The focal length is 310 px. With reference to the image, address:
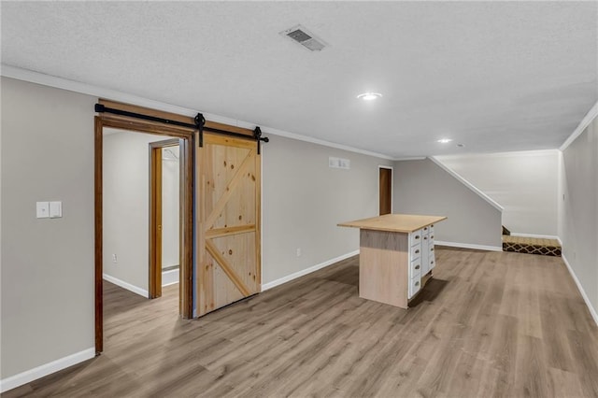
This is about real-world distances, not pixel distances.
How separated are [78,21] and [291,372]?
261 cm

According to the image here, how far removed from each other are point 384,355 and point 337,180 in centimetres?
358

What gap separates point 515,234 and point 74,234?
30.4 ft

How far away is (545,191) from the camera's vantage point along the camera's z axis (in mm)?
7605

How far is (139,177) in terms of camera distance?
13.4 ft

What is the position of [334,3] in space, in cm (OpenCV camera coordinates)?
(16, -87, 138)

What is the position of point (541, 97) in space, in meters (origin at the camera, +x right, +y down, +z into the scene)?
(2.19, -0.91, 2.79)

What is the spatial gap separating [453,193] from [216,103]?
250 inches

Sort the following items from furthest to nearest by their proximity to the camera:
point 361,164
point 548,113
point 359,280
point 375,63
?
1. point 361,164
2. point 359,280
3. point 548,113
4. point 375,63

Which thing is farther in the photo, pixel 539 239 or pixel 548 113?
pixel 539 239

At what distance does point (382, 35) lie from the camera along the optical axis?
5.45 ft

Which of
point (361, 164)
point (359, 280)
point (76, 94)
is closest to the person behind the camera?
point (76, 94)

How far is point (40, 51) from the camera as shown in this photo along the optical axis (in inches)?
74.7

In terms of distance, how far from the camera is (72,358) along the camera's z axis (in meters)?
2.47

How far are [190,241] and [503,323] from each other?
3.44m

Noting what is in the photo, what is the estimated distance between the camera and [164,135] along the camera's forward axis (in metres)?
3.13

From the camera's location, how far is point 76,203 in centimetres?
250

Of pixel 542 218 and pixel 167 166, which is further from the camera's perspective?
pixel 542 218

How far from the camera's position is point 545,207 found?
25.0ft

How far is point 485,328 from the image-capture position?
3.15 metres

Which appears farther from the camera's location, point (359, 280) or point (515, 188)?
point (515, 188)

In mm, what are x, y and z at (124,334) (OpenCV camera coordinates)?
(-1708, 1333, 3031)

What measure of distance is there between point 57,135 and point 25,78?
41 centimetres
